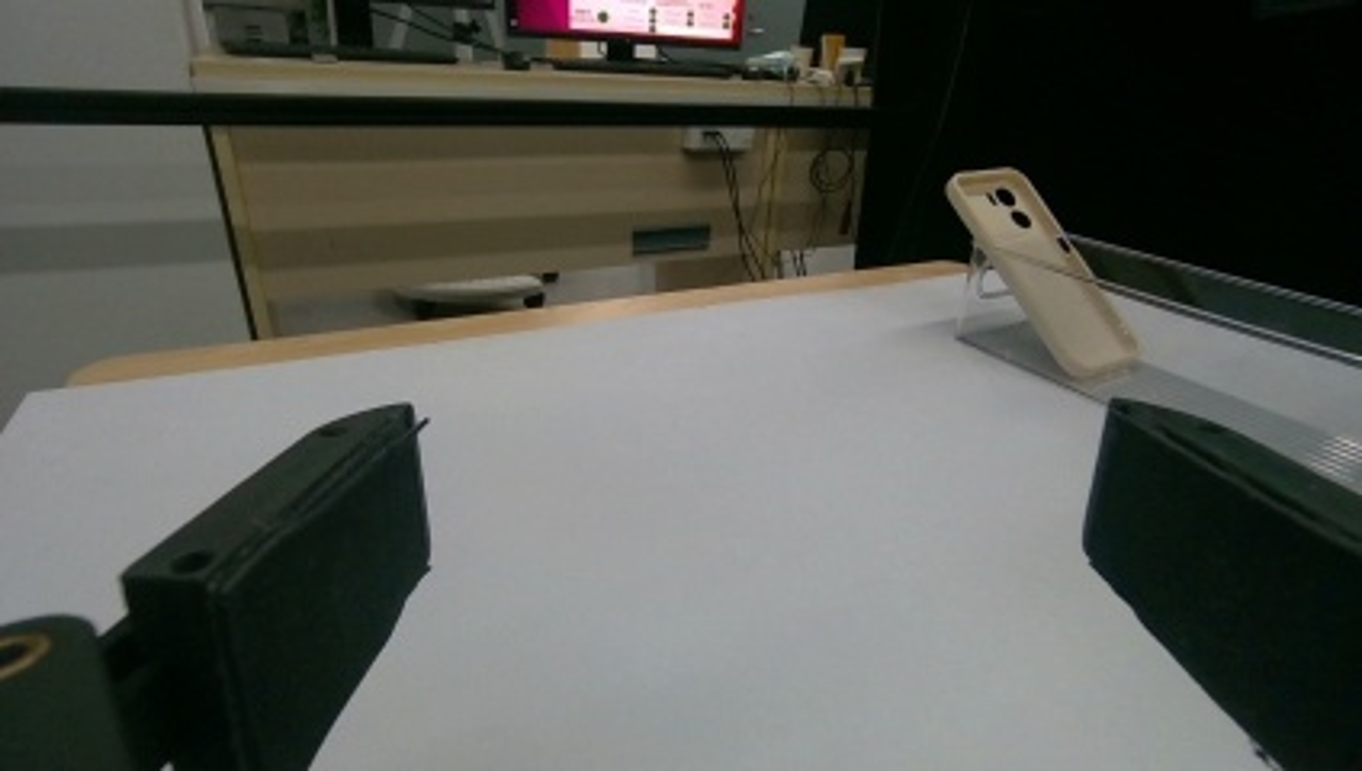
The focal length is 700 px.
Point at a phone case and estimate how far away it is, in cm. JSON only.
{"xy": [1010, 220], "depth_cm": 50.8}
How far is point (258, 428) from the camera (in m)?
0.339
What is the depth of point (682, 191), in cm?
165.1
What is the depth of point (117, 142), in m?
1.115
